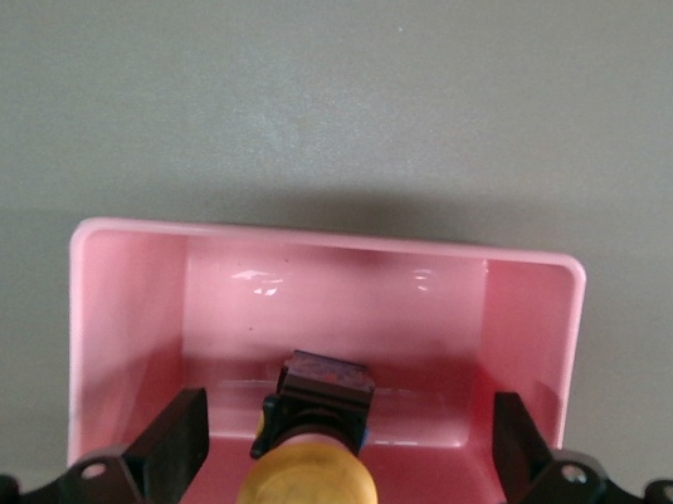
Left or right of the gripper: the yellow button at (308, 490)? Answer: left
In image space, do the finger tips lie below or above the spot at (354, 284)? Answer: below
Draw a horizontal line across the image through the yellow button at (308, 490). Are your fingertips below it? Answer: no
